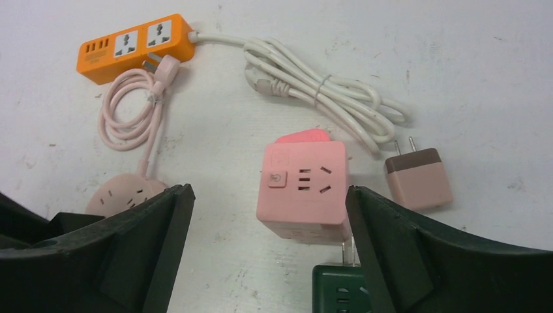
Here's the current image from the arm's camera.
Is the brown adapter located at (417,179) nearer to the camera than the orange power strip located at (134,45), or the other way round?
The brown adapter
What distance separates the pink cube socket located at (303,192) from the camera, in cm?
18.8 centimetres
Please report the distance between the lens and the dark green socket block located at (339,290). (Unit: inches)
7.4 inches
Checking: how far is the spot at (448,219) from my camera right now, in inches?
9.0 inches
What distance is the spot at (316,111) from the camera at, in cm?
29.0 centimetres
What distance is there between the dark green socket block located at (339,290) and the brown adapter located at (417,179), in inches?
4.1 inches
